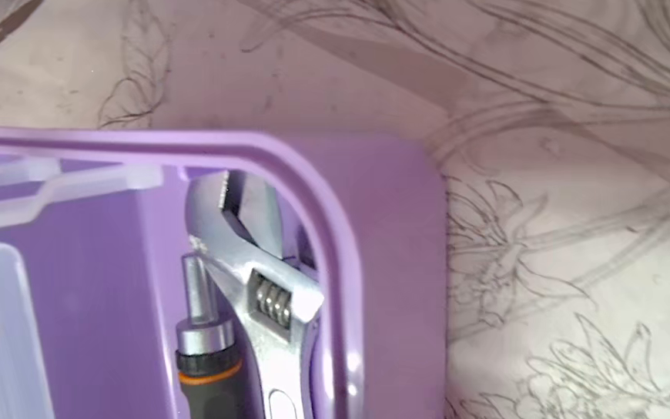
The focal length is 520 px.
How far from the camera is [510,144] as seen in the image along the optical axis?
0.14 meters

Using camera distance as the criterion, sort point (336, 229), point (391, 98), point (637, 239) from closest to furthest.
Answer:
point (336, 229) → point (637, 239) → point (391, 98)

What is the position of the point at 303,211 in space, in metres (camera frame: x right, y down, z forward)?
(-0.006, 0.000, 0.107)

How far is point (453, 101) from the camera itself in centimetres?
15.0

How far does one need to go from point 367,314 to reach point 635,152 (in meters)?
0.08

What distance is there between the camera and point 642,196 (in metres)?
0.13

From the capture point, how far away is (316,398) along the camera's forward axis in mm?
141

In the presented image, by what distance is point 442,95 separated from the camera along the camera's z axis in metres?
0.15

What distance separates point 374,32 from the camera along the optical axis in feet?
0.52

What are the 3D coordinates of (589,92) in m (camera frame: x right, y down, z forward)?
(0.065, -0.028, 0.130)

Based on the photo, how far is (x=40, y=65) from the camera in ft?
0.85

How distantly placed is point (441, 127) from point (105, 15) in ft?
0.51

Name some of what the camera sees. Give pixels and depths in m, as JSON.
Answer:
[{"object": "wrench", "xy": [292, 346], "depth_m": 0.140}]

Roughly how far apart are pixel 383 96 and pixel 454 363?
0.08 meters

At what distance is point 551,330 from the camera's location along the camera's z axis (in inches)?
5.79

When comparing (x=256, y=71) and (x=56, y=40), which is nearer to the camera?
(x=256, y=71)

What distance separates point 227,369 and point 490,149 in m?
0.10

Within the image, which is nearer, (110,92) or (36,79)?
(110,92)
